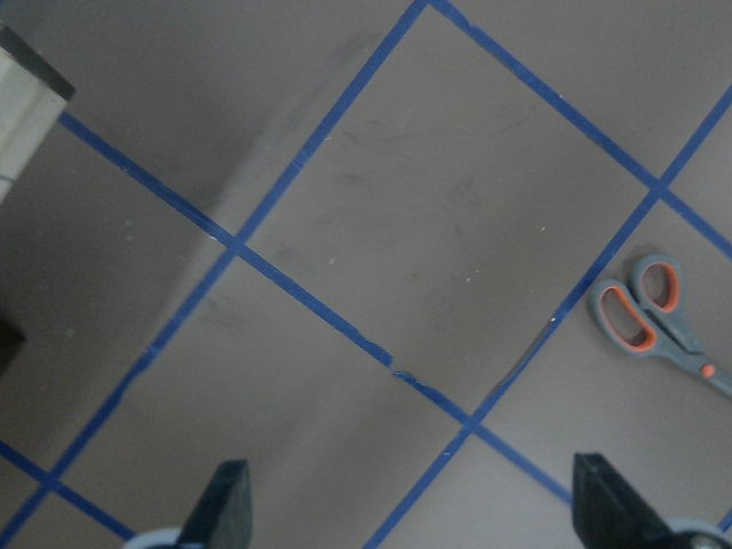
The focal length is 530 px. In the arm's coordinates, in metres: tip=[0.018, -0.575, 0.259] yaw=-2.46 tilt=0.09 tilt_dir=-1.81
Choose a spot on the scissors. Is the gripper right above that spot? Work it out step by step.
Scissors: at (654, 311)
Where the gripper would land: (362, 334)
Gap right in the picture ≈ 0.233 m
Gap up in the picture ≈ 0.012 m
Picture right, in the arm's axes = (cos(yaw), sin(yaw)) = (cos(-2.46), sin(-2.46)) = (-0.777, -0.630)
Picture up, in the arm's axes = (-sin(yaw), cos(yaw)) = (0.630, -0.777)
Move = gap right · picture right + gap up · picture up = 0.233 · (-0.777, -0.630) + 0.012 · (0.630, -0.777) = (-0.173, -0.156) m
Goal = tip + move = (0.018, -0.575) + (-0.173, -0.156) = (-0.155, -0.731) m
Length of the move = √((-0.173)² + (-0.156)²) = 0.233 m
Lined up (within 0.02 m)? 0.233 ≥ 0.02, so no
